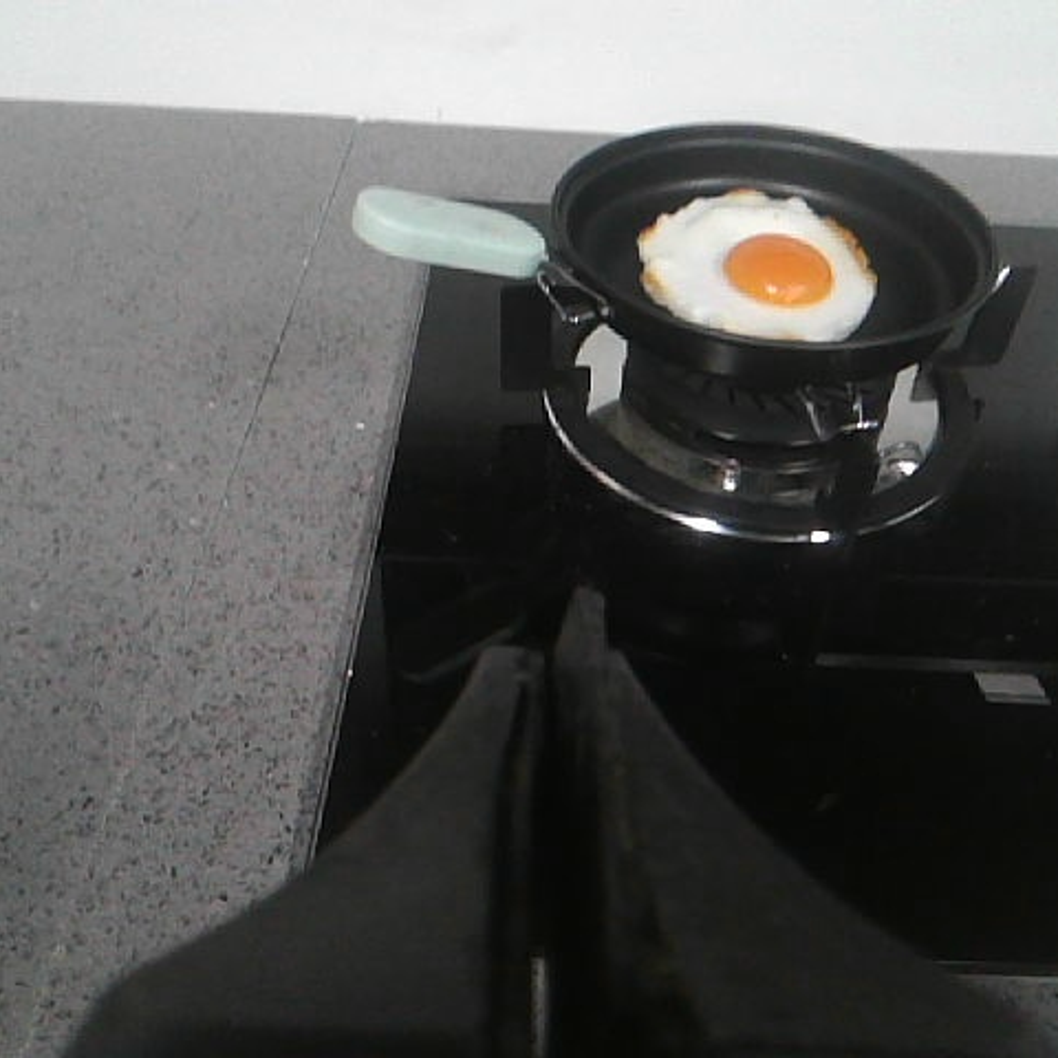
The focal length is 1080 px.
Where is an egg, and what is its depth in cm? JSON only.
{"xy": [746, 263], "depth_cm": 40.5}
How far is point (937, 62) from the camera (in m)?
0.649
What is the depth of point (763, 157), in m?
0.470
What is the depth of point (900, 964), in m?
0.064
